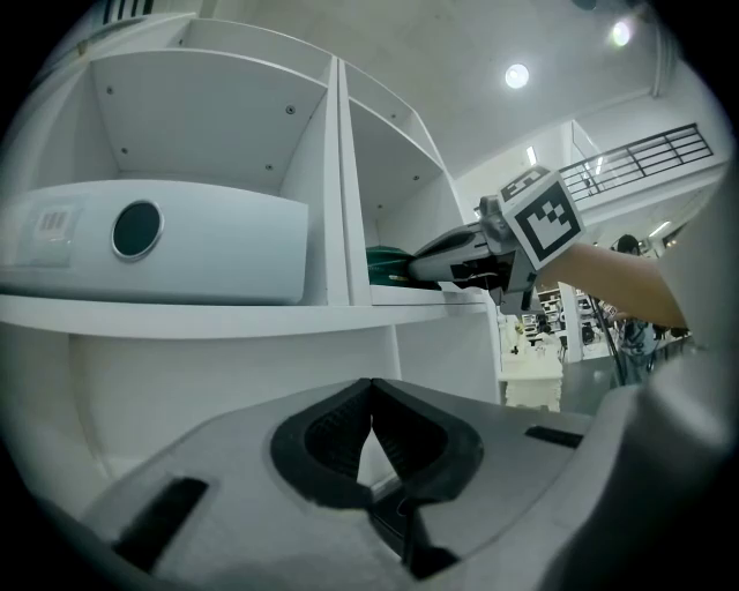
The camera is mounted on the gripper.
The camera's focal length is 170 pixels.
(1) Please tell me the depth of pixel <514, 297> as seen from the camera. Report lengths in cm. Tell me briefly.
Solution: From the viewpoint of this photo, pixel <514, 297> is 17.6 centimeters away.
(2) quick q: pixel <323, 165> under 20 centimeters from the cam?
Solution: yes
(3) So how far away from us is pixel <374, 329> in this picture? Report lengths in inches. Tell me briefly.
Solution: In this image, the depth of pixel <374, 329> is roughly 17.2 inches.
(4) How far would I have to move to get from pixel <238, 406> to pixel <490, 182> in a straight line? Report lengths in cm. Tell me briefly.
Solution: The estimated distance from pixel <490, 182> to pixel <238, 406> is 559.7 centimeters.
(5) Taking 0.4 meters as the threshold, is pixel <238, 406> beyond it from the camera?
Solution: no
